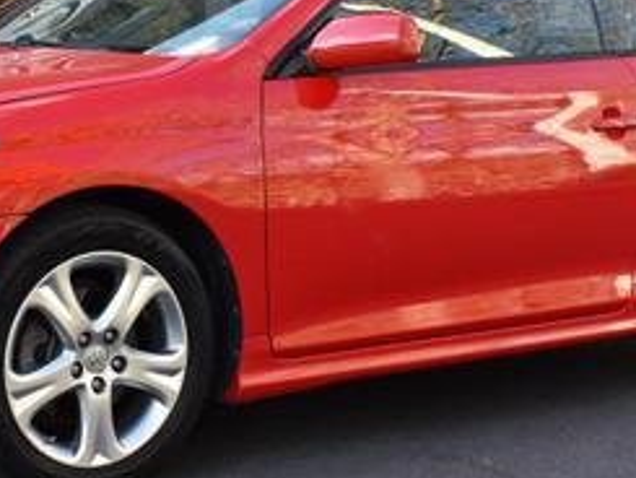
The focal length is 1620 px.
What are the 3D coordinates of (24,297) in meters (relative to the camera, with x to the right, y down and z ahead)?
(-0.70, 0.14, 3.81)

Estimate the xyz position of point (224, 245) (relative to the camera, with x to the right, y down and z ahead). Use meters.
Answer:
(-0.24, 0.02, 4.16)

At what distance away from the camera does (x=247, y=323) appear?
4225mm

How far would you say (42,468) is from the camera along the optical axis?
389 cm

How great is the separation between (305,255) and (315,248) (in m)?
0.04

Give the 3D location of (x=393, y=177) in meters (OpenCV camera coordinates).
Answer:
(0.21, -0.17, 4.49)

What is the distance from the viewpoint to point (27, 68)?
4206 mm

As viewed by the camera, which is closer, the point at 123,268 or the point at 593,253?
the point at 123,268

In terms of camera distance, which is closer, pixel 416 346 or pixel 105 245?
pixel 105 245

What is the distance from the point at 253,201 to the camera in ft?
13.7

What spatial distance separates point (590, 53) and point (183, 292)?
6.02 ft

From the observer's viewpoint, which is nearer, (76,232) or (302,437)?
(76,232)

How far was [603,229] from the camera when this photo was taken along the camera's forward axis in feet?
16.8

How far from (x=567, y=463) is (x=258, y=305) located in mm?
1065

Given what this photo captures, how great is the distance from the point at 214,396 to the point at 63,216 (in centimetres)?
72

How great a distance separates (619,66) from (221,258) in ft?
5.71

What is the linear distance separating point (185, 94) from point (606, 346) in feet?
9.54

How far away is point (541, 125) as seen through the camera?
4904 millimetres

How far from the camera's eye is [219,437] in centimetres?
474

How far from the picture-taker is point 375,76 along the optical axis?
4508 mm

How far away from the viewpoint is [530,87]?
16.1ft
